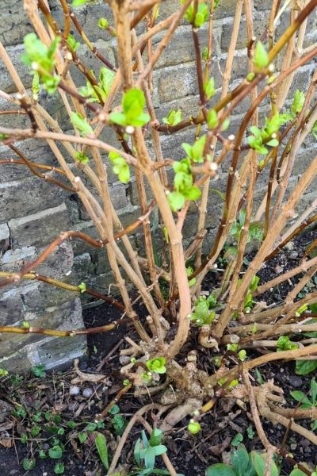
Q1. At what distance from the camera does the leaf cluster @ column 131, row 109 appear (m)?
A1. 1.11 meters

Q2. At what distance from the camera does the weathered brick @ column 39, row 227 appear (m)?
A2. 1.68 meters

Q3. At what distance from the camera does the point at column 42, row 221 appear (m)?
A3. 1.68 meters

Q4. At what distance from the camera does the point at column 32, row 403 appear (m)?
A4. 1.82 meters

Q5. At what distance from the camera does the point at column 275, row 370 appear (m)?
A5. 1.88 meters

